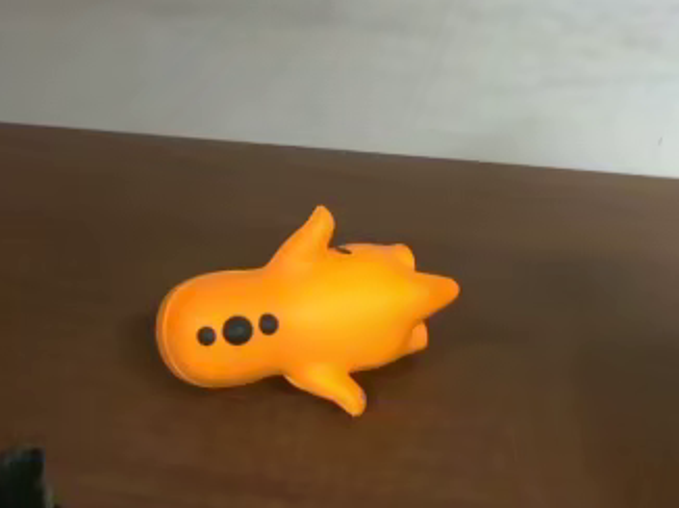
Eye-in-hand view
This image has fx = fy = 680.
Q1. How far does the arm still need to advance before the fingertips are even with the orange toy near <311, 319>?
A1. Roughly 8.0 in.

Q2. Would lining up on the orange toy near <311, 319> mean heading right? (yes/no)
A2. No

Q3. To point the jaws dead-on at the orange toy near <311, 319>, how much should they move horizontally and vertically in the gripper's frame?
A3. Left 1.3 in, then down 4.1 in.

